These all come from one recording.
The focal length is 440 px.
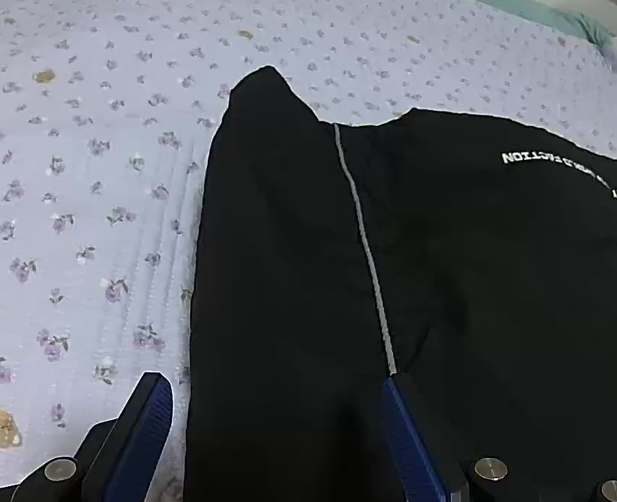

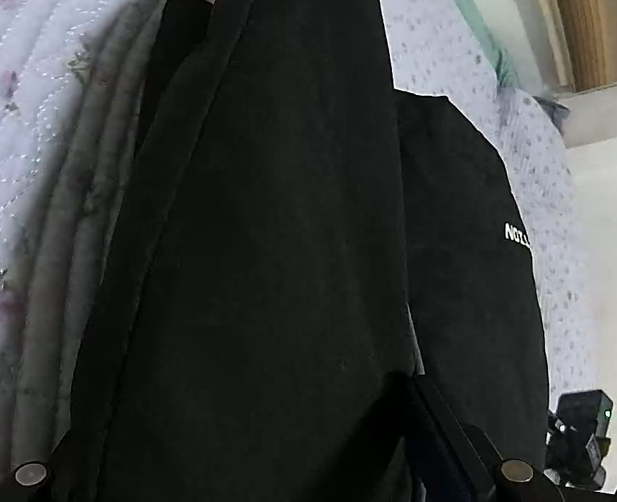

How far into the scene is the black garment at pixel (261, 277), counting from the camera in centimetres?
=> 9.3 centimeters
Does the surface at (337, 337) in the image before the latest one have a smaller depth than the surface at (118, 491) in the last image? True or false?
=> false
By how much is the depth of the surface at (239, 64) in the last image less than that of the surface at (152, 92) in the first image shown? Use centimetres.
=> 25.6 centimeters
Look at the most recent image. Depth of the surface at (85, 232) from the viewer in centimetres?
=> 10.8 centimeters
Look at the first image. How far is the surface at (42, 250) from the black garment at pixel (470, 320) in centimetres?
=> 24.0 centimeters
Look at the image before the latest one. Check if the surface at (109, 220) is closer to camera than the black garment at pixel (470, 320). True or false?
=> false
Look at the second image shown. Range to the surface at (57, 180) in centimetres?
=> 10.1 centimeters
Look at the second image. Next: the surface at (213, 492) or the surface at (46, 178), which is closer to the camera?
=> the surface at (213, 492)
